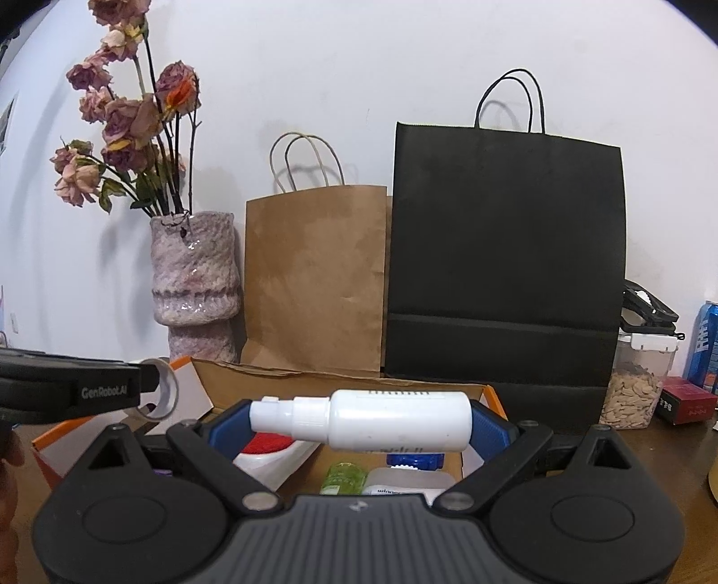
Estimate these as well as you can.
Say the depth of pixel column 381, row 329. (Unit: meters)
Close to 0.381 meters.

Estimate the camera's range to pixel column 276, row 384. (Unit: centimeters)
Looks like 34.1 centimeters.

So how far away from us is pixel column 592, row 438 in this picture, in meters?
0.072 meters.

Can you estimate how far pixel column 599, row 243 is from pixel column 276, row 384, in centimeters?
Somewhere around 36.7 centimeters.

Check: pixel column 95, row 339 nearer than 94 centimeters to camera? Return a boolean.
true

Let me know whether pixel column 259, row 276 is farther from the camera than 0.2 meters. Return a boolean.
true

